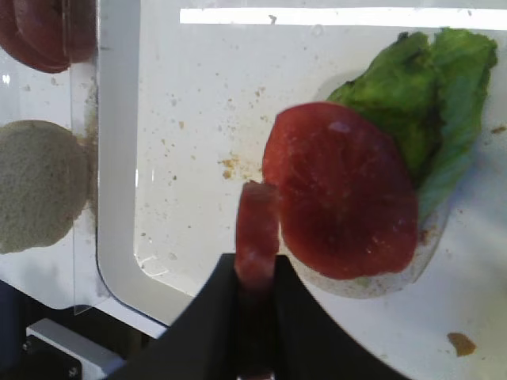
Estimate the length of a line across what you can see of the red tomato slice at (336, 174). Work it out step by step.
Real size ≈ 7.8 cm
Opposite edges: (313, 103), (369, 276)
Size in the image = √((369 − 313)² + (276 − 103)²) = 182 px
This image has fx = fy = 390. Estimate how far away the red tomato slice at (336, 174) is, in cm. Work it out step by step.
Depth = focal length × real size ÷ size in the image = 390 × 7.8 ÷ 182 = 16.7 cm
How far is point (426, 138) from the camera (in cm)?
14.6
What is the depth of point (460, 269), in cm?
17.6
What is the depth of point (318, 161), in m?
0.16
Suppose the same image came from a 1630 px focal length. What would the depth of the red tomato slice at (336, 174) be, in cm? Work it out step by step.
Depth = focal length × real size ÷ size in the image = 1630 × 7.8 ÷ 182 = 69.9 cm
